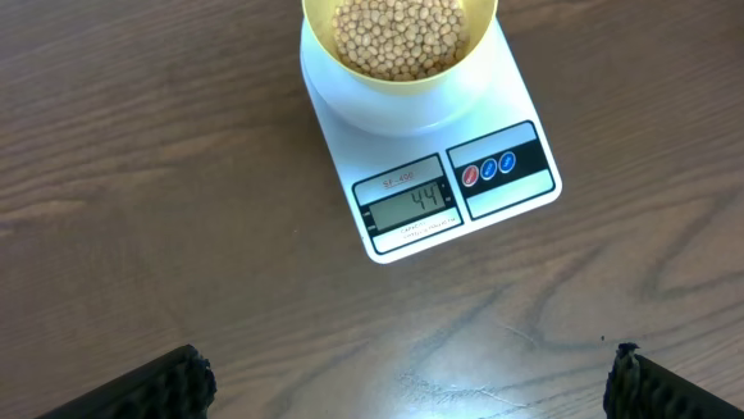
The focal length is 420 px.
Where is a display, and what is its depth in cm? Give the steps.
Position in the image: (419, 200)
Edges: (374, 218), (440, 193)
Size in pixels = √((440 - 374)² + (218 - 193)²) = 71 px
Real size ≈ 5.1 cm
Distance = focal length × real size / size in pixels = 420 × 5.1 / 71 = 30.2 cm
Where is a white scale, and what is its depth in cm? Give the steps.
Position in the image: (442, 154)
Edges: (330, 148), (520, 79)
Size in pixels = √((520 - 330)² + (148 - 79)²) = 202 px
Real size ≈ 14.9 cm
Distance = focal length × real size / size in pixels = 420 × 14.9 / 202 = 31.0 cm
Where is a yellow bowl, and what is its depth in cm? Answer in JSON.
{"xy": [323, 31], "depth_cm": 26.8}
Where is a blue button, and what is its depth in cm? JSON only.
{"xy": [507, 159], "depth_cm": 30.4}
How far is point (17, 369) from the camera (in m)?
0.310
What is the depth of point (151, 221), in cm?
32.2
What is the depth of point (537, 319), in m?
0.311
